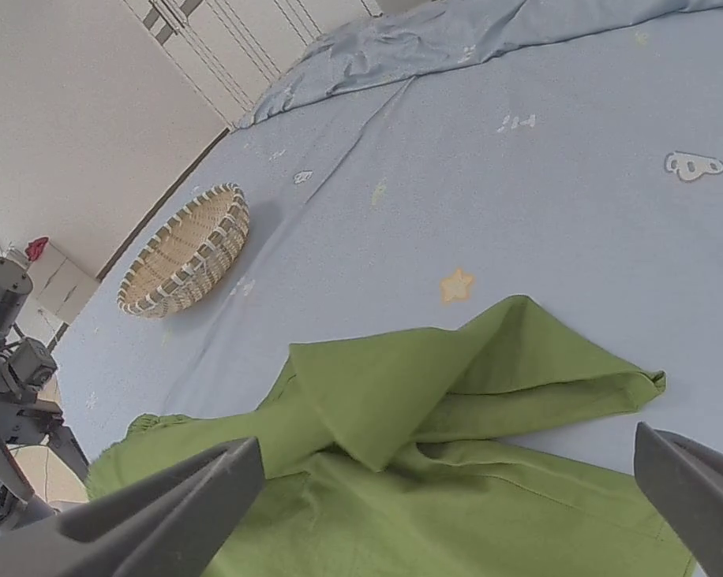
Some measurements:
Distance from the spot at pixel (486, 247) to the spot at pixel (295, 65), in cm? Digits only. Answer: 123.4
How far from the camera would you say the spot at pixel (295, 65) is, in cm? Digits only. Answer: 129.3
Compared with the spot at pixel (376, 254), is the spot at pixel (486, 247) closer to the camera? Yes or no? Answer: Yes
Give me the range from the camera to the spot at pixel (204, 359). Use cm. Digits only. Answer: 53.9
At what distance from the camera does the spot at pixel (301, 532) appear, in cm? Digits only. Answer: 29.3
